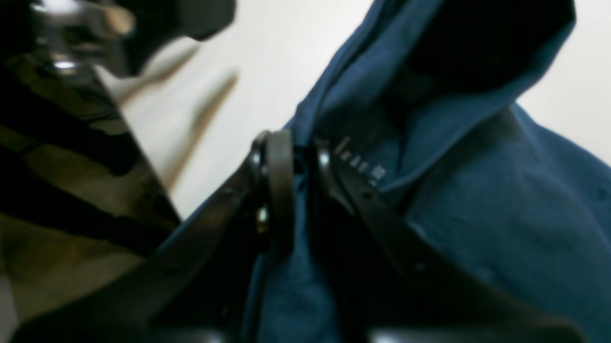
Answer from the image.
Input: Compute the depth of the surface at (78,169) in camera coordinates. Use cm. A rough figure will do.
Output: 114
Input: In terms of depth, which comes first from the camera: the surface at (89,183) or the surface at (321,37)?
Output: surface at (321,37)
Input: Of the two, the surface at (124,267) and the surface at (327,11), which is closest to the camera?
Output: surface at (327,11)
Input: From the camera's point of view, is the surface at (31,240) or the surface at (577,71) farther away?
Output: surface at (31,240)
